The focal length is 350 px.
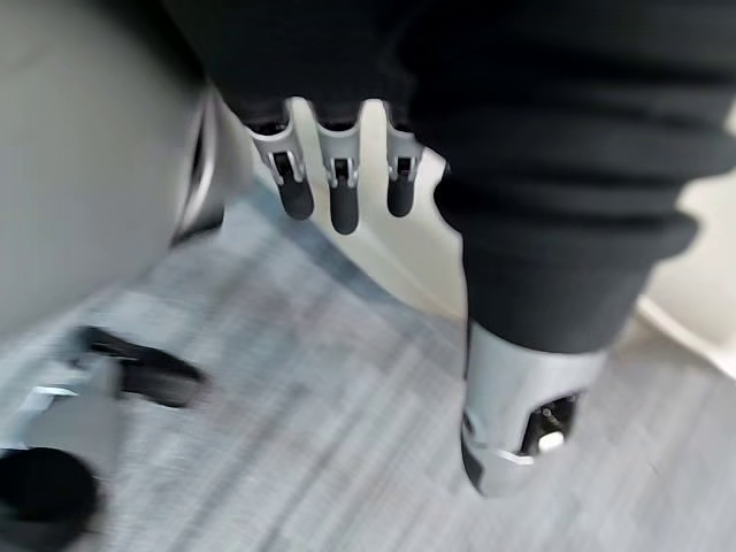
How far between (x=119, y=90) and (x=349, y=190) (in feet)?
0.299

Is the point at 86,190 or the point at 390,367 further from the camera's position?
the point at 390,367

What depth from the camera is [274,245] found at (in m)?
0.597

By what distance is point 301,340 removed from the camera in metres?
0.614

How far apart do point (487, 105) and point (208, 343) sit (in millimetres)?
592

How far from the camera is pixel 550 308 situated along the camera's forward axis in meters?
0.064

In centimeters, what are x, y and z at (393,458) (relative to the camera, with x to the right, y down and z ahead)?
(3.0, 34.2, 69.2)

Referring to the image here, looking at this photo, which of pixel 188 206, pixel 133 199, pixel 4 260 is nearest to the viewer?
pixel 4 260

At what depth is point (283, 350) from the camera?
602 millimetres

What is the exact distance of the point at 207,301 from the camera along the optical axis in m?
0.556

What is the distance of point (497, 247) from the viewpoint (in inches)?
2.48

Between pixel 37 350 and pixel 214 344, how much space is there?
22.0cm

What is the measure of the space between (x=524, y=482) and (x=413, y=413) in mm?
648

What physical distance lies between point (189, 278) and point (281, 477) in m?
0.370

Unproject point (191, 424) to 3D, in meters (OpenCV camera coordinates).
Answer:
(-0.293, 0.219, 0.549)

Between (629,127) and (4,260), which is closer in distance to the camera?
(629,127)

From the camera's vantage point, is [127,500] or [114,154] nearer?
[114,154]

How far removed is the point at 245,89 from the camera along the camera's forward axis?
2.95 inches

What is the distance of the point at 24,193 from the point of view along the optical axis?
10.6 centimetres

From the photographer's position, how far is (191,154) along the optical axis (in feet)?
0.543

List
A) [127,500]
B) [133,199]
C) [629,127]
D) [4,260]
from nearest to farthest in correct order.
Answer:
[629,127] < [4,260] < [133,199] < [127,500]

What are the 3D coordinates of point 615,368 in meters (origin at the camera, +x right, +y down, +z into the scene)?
(0.597, 0.210, 0.882)
